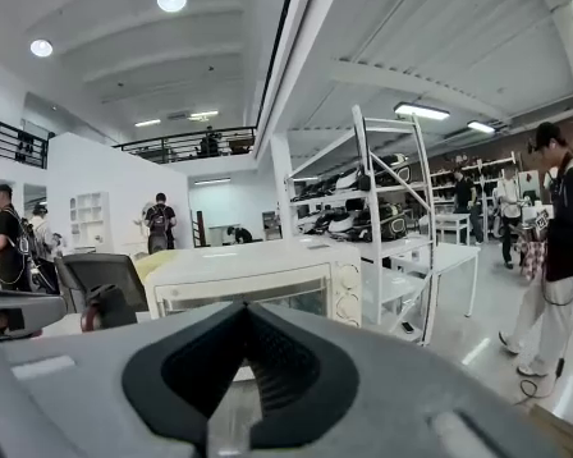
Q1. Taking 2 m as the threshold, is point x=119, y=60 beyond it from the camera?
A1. Yes

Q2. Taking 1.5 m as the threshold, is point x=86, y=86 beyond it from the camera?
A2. Yes

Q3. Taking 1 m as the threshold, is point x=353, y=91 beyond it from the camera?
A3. Yes

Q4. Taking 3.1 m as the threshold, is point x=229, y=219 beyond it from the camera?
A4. Yes

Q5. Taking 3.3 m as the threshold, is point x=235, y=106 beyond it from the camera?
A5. Yes

